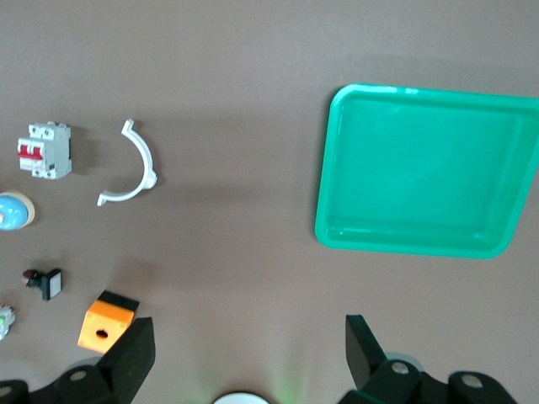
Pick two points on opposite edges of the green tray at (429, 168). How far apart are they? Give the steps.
Real size ≈ 26.3 cm
Edges: (421, 253), (435, 90)
Size in the image = √((435 − 421)² + (253 − 90)²) = 164 px
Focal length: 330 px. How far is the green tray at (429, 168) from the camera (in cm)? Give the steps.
Distance from the camera = focal length × real size ÷ size in the image = 330 × 26.3 ÷ 164 = 52.9 cm
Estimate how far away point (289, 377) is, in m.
0.681
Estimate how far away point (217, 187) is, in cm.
54.1
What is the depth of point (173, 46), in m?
0.470
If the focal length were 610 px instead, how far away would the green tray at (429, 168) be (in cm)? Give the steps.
Distance from the camera = focal length × real size ÷ size in the image = 610 × 26.3 ÷ 164 = 97.8 cm
